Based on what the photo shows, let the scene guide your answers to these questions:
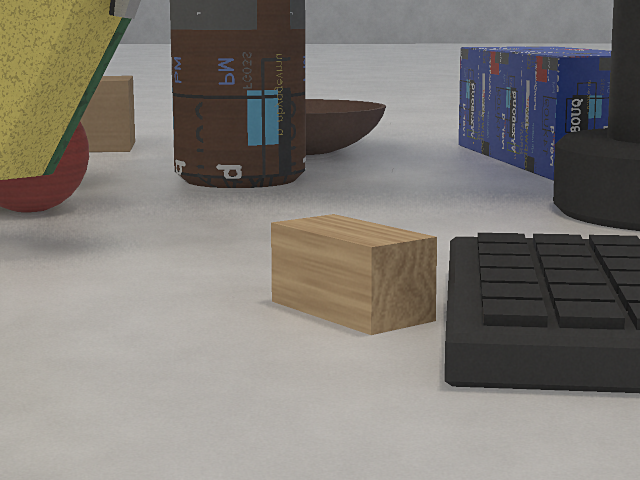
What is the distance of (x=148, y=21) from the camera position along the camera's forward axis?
135.71 inches

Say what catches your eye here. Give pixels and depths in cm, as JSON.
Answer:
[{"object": "box", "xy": [530, 101], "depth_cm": 66.7}]

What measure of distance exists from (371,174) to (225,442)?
426 mm

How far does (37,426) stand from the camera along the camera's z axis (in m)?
0.26

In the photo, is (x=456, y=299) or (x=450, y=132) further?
(x=450, y=132)

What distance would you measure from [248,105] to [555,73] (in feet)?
0.56

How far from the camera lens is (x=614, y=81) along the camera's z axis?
52.2 cm

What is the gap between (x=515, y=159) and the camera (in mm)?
695

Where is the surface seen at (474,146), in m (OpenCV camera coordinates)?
(0.104, -0.063, 0.772)

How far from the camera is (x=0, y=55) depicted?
42.3 cm

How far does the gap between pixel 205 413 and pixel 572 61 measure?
415 millimetres

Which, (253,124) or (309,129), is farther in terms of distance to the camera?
(309,129)

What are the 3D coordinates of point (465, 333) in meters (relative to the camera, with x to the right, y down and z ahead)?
(0.036, 0.023, 0.285)

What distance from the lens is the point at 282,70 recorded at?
0.61m

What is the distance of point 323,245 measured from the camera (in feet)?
1.14

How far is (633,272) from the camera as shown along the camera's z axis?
0.34 m

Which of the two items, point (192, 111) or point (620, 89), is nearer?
point (620, 89)
